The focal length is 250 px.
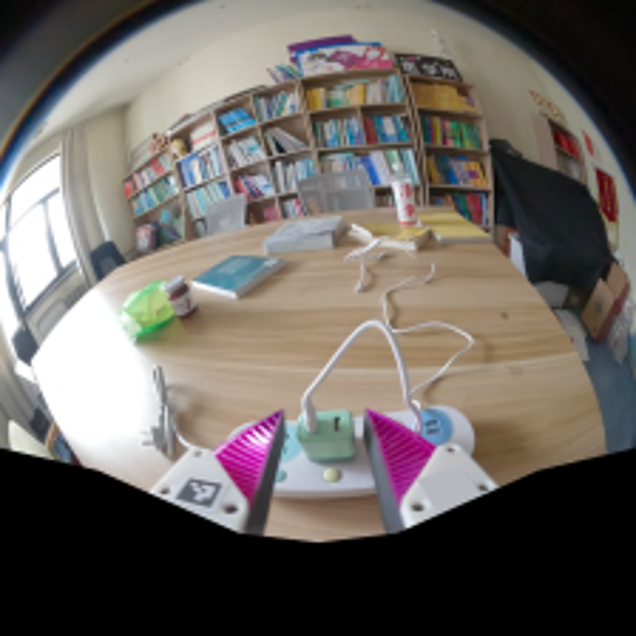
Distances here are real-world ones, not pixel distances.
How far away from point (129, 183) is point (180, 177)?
1152 mm

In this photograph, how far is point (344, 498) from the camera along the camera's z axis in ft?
0.605

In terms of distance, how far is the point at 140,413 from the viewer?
0.305 metres

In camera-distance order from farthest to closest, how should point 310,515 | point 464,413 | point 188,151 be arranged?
point 188,151
point 464,413
point 310,515

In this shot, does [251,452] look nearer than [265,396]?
Yes

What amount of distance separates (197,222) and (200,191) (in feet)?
1.209

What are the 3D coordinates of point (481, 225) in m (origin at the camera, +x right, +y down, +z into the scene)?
(1.417, -0.799, 1.703)

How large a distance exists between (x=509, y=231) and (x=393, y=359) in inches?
84.53

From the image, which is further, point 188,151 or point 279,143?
point 188,151

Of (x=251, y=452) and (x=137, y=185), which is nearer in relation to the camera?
(x=251, y=452)

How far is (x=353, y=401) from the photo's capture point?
278mm

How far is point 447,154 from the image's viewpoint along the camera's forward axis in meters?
1.500

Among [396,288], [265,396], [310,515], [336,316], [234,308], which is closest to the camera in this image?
[310,515]

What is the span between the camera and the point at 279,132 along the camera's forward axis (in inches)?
64.36

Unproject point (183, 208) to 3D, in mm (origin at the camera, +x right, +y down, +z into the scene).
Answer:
(-1444, -1162, 2174)

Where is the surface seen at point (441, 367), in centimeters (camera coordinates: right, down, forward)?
(15.8, 6.4, 28.8)

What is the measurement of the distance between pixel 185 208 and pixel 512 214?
3115 mm

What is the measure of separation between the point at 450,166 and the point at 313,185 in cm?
118.6

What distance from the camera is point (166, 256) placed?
4.057ft

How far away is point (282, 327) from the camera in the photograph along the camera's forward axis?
0.427m

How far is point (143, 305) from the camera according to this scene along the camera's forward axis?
490 mm

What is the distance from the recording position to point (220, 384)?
0.340 m

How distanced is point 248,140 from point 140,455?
2358mm
